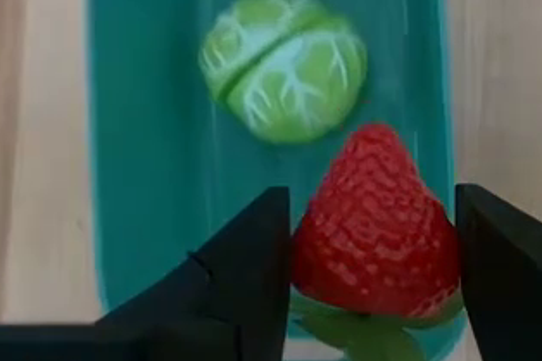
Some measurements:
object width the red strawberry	1.0 inches
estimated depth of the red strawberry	3.6 inches
